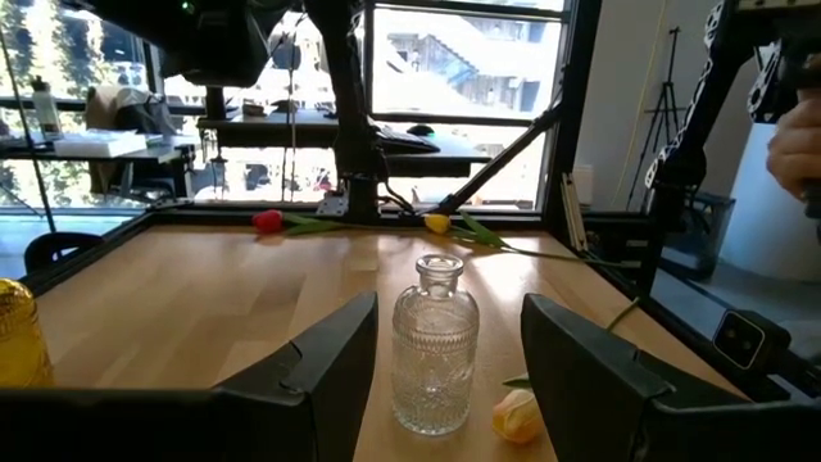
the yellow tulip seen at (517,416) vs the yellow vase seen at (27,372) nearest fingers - the yellow tulip
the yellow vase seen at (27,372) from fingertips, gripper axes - left: 28.8 cm, then down: 13.8 cm, then forward: 14.7 cm
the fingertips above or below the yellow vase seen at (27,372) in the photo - above
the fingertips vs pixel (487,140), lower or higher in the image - lower
